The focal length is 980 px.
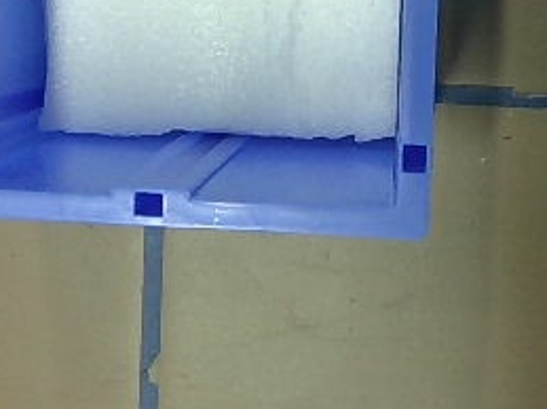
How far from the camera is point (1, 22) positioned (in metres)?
0.431

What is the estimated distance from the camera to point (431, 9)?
1.116ft

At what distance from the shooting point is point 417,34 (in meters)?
0.342

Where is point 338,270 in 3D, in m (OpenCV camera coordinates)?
(0.033, 0.033, 0.497)

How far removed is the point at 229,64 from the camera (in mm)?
449

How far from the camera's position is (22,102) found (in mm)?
457

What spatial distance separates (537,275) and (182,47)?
20.7cm

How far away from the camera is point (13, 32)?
44.2 centimetres

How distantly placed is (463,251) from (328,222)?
152mm

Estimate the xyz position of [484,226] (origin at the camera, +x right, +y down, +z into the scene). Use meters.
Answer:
(0.105, 0.011, 0.482)

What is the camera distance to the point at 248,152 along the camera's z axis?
0.433 m

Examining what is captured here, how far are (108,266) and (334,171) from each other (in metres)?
0.157

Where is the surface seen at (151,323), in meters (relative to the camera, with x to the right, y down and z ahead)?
(-0.062, 0.060, 0.516)

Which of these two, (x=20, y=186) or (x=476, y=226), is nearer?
(x=20, y=186)

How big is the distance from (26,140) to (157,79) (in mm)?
64

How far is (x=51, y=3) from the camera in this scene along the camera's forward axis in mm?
452

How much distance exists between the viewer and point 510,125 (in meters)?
0.469

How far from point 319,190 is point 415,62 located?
0.066 meters

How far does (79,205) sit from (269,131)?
11.6 centimetres

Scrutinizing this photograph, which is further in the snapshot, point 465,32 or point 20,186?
point 465,32
